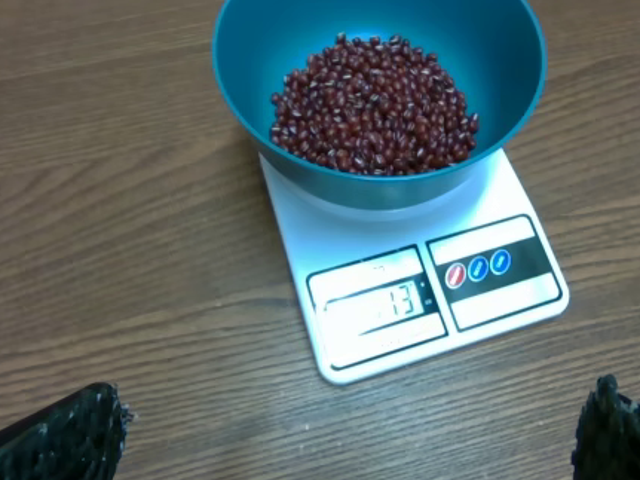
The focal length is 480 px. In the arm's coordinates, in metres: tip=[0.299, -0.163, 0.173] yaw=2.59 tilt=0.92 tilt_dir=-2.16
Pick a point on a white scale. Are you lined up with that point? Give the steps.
White scale: pixel (425, 277)
Spot straight below the gripper: (341, 454)
Offset right in the picture ≈ 0.046 m
Offset up in the picture ≈ 0.094 m
Picture right, in the arm's axes = (cos(yaw), sin(yaw)) = (cos(2.59), sin(2.59)) = (-0.852, 0.524)
Picture up, in the arm's axes = (-sin(yaw), cos(yaw)) = (-0.524, -0.852)
Move = offset right × picture right + offset up × picture up = 0.046 × (-0.852, 0.524) + 0.094 × (-0.524, -0.852) = (-0.088, -0.056) m
Target = tip + move = (0.299, -0.163) + (-0.088, -0.056) = (0.211, -0.219) m
Distance to move = √((-0.088)² + (-0.056)²) = 0.104 m
Lined up (within 0.02 m)? 0.104 ≥ 0.02, so no
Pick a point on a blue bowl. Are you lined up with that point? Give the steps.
Blue bowl: pixel (465, 17)
Spot straight below the gripper: (341, 454)
Offset right in the picture ≈ 0.068 m
Offset up in the picture ≈ 0.238 m
Picture right, in the arm's axes = (cos(yaw), sin(yaw)) = (cos(2.59), sin(2.59)) = (-0.852, 0.524)
Picture up, in the arm's axes = (-sin(yaw), cos(yaw)) = (-0.524, -0.852)
Move = offset right × picture right + offset up × picture up = 0.068 × (-0.852, 0.524) + 0.238 × (-0.524, -0.852) = (-0.183, -0.167) m
Target = tip + move = (0.299, -0.163) + (-0.183, -0.167) = (0.116, -0.330) m
Distance to move = √((-0.183)² + (-0.167)²) = 0.248 m
Lined up (within 0.02 m)? 0.248 ≥ 0.02, so no
